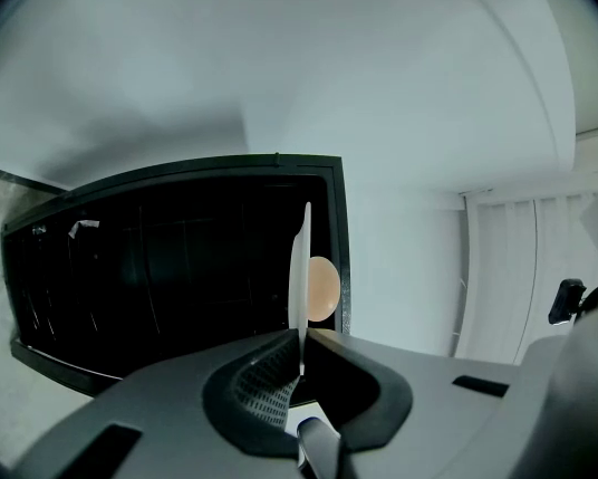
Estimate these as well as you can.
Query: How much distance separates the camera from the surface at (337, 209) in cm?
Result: 27.5 cm.
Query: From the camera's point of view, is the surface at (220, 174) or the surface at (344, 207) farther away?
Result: The surface at (344, 207).
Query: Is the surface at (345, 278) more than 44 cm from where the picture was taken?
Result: No.
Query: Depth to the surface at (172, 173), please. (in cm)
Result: 22.3 cm.
